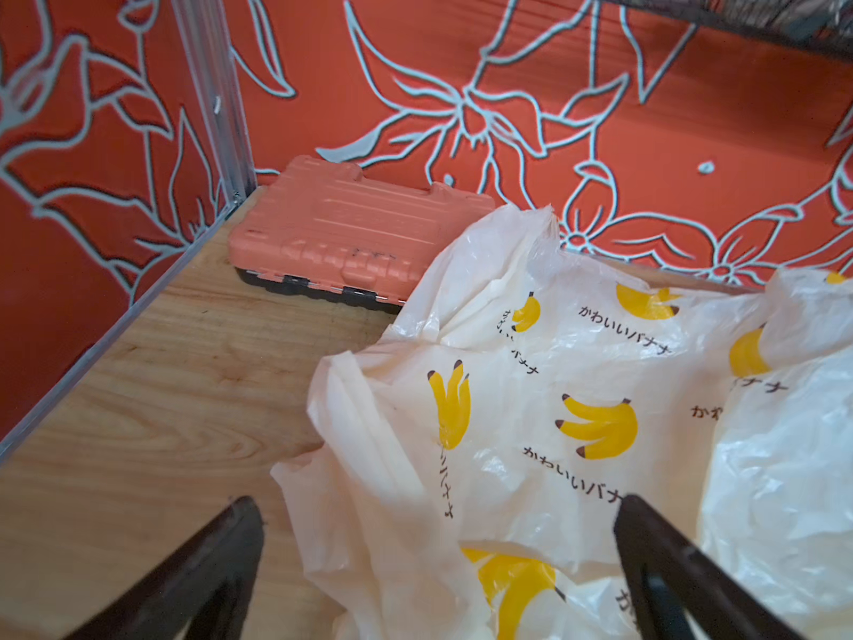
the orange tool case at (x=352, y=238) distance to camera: 359 millimeters
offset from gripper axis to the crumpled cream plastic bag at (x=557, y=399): 95 millimeters right, 100 millimeters down
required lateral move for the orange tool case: Left
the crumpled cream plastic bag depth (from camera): 284 millimeters
